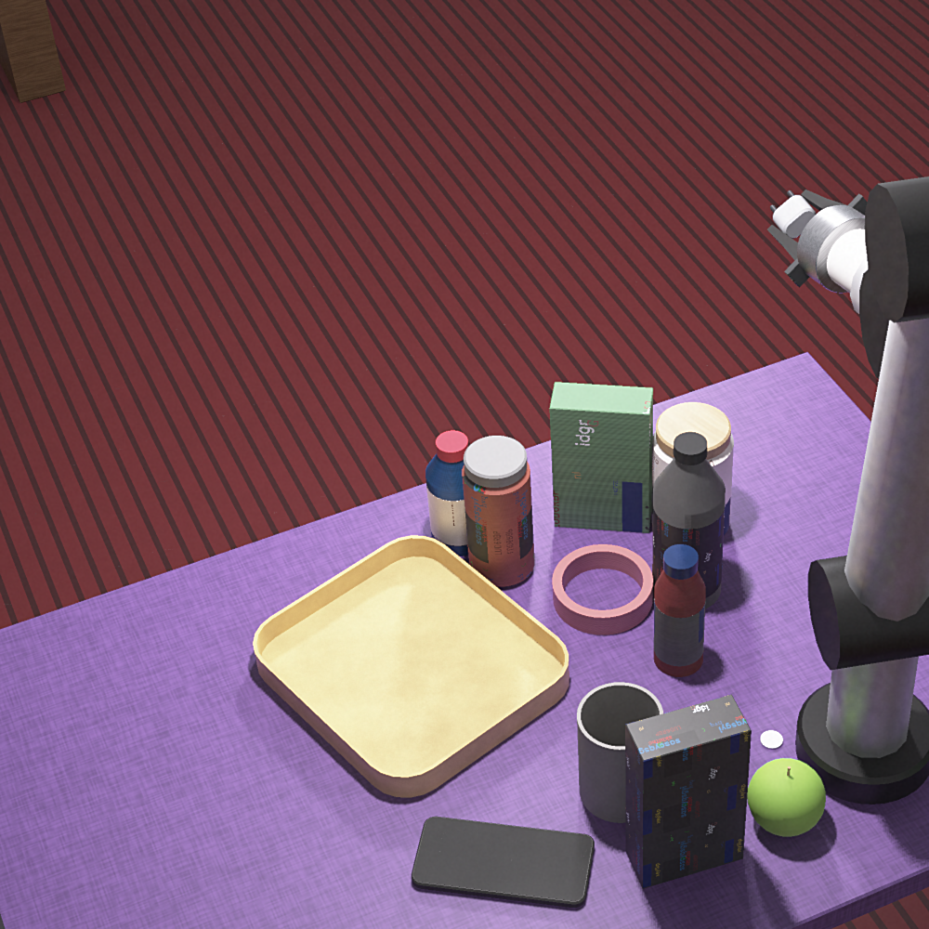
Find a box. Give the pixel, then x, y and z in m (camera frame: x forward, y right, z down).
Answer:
(602, 456), at (1.858, 0.130, -0.007)

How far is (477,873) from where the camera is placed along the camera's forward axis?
5.354 feet

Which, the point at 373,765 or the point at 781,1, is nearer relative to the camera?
the point at 373,765

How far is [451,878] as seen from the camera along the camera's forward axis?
1.63 m

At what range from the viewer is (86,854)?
5.510 feet

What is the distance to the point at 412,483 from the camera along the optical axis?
3.16 metres

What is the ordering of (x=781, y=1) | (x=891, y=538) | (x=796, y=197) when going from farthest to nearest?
1. (x=781, y=1)
2. (x=796, y=197)
3. (x=891, y=538)

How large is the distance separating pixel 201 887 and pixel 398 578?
37.8cm

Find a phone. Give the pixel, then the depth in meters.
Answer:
[503,861], 1.639 meters

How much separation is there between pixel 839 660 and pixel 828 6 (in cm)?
286.2

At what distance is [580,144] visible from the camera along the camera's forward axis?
150.60 inches

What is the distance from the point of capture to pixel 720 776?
154.9 cm

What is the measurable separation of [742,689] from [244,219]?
2153 mm

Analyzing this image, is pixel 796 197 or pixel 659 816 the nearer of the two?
pixel 659 816

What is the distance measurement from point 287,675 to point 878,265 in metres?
0.75

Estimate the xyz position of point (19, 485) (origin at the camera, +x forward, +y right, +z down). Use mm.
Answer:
(3208, -724, 34)

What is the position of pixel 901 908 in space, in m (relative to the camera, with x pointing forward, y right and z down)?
(2.528, 0.559, 0.568)

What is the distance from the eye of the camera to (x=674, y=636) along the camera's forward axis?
174.8cm

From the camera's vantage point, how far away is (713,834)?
5.249 feet
